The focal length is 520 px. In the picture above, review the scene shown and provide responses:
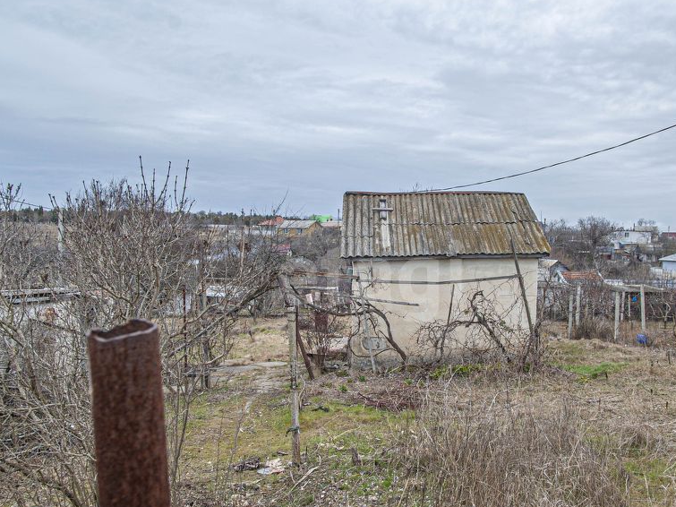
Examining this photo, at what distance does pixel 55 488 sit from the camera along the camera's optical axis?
12.7 feet

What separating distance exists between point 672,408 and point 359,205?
878 centimetres

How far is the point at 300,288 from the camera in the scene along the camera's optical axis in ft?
32.5

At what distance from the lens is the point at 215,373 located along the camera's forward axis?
12.4 m

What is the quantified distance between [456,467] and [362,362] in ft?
24.9

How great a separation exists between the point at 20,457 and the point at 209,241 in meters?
3.28

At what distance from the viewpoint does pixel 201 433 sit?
7.74 meters

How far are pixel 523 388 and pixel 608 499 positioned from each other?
4414 mm

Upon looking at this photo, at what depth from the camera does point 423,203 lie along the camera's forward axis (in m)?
14.4

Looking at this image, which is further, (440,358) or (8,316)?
(440,358)

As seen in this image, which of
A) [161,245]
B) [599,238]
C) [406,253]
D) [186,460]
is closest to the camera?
[161,245]

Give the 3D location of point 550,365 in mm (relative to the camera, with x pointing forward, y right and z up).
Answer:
(10521, 4386, -2313)

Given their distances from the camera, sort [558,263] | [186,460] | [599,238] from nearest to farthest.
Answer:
[186,460]
[558,263]
[599,238]

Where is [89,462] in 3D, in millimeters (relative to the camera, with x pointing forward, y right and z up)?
(3991, -1811, -1532)

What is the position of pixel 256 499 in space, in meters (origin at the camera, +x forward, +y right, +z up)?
(5.06, -0.76, -2.33)

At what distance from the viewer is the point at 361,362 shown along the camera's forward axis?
39.3ft

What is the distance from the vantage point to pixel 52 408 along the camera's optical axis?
4.07 m

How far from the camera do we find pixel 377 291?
13.2 m

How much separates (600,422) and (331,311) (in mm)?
5375

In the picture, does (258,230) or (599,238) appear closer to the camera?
(258,230)

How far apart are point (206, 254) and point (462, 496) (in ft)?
12.4

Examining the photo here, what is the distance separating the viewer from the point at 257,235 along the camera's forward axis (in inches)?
505

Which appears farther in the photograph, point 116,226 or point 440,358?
point 440,358
